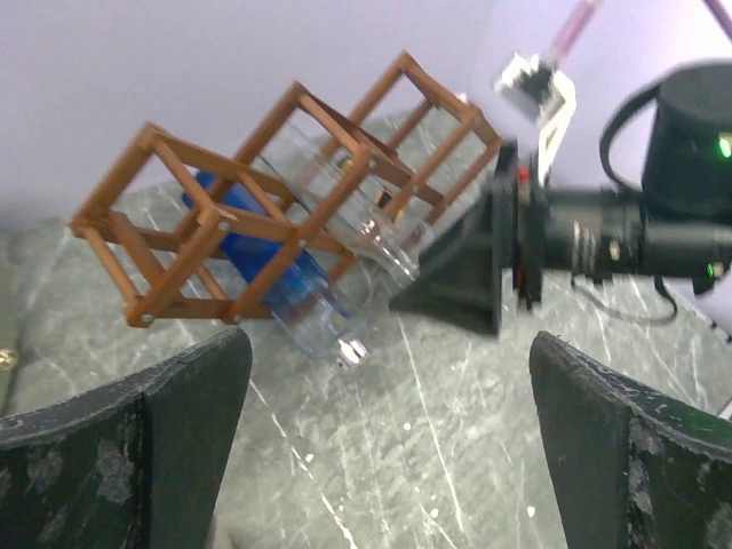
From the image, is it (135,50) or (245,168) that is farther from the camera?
(135,50)

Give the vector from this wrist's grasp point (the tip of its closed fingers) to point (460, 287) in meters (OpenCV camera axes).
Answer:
(0.052, -0.010, 0.157)

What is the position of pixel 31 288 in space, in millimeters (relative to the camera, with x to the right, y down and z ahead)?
(-388, 17, 606)

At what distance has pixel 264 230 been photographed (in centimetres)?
45.8

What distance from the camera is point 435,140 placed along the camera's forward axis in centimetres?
88.3

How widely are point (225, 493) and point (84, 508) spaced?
1.523ft

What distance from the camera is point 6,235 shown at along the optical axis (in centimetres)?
64.8

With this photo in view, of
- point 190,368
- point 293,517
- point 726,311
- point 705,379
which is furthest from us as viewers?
point 726,311

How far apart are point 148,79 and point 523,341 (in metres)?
0.575

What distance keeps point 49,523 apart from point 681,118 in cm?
26.9

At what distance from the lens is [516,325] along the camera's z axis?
0.657 metres

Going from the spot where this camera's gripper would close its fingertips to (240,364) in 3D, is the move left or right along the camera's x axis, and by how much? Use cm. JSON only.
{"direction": "left", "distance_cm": 4.2}

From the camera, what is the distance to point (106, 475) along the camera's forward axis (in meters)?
0.082

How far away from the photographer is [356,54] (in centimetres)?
77.2

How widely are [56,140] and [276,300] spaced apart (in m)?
0.334

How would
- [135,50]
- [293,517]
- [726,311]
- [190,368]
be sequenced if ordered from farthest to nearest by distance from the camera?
1. [726,311]
2. [135,50]
3. [293,517]
4. [190,368]

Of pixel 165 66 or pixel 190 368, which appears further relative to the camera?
pixel 165 66

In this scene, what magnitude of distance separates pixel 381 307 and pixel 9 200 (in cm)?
47.1

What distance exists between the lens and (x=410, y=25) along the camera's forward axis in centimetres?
79.0

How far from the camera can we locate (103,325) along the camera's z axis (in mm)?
588

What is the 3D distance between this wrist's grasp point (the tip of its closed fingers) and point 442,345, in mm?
490

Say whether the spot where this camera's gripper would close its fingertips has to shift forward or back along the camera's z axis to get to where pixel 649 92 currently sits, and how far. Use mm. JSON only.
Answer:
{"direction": "forward", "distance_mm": 111}

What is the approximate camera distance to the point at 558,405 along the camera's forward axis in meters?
0.115

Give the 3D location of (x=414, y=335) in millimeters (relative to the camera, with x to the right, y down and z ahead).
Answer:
(63, 78, 629)

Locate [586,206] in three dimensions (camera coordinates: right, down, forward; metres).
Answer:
(0.133, -0.041, 0.288)

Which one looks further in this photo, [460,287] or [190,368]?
[460,287]

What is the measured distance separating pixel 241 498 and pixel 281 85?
0.553m
